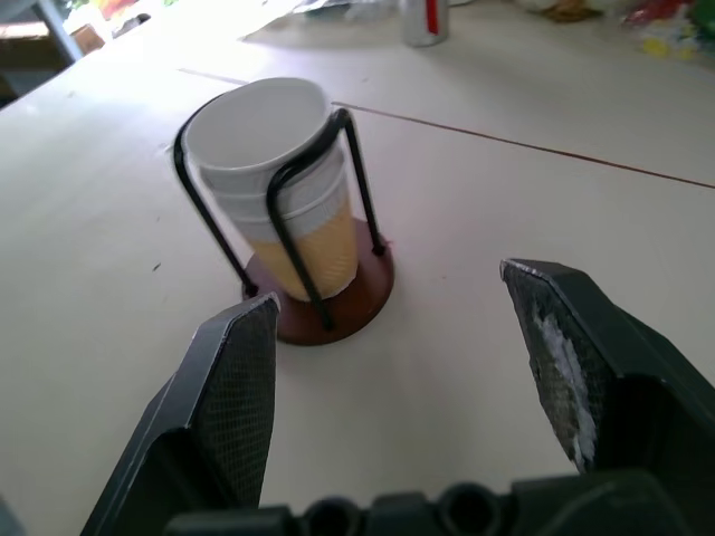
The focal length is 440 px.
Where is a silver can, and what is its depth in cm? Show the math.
Pixel: (426, 17)
Edges: (402, 23), (448, 23)
Apparent span = 448 − 402 = 46 px
Actual span ≈ 4.7 cm
Depth = focal length × actual span / apparent span = 440 × 4.7 / 46 = 45.0 cm
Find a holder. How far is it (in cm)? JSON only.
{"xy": [341, 315], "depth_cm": 25.8}
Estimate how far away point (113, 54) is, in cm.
58.7
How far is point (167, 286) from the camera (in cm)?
29.4
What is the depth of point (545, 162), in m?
0.321
